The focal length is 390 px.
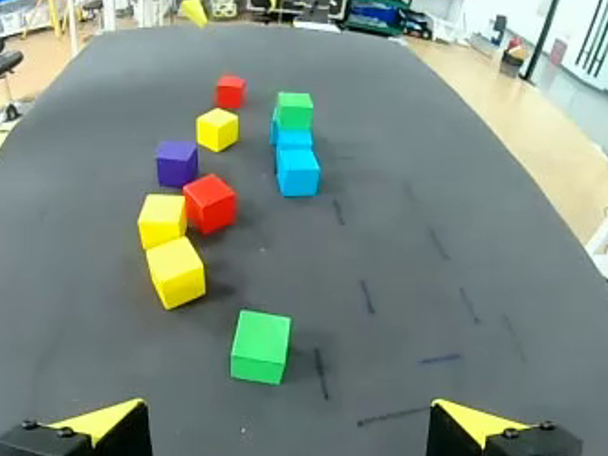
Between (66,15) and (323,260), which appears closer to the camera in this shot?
(323,260)

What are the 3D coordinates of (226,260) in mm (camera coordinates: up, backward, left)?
(-24, -280, 57)

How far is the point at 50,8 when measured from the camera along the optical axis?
3119 millimetres

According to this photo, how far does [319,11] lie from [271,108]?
243.5 cm

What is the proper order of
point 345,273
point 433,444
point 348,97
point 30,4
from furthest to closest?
point 30,4 → point 348,97 → point 345,273 → point 433,444

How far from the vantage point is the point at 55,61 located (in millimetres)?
2535

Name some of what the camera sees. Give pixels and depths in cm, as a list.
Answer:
- loose green cube (264, 345): 20.1 cm

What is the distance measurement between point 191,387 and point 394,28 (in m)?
4.277

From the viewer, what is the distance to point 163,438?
181 millimetres

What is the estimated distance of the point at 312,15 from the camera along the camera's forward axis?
8.134ft

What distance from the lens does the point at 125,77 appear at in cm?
50.8

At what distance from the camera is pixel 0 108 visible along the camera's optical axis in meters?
1.952

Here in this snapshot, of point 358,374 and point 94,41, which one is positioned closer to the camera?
point 358,374

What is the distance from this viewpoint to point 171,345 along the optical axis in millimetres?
225

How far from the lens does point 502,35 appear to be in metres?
3.927

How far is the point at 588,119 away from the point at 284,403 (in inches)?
163.41

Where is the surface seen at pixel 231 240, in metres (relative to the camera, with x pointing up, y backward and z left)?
(-0.009, -0.296, 0.056)

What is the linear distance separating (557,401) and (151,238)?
0.327 m
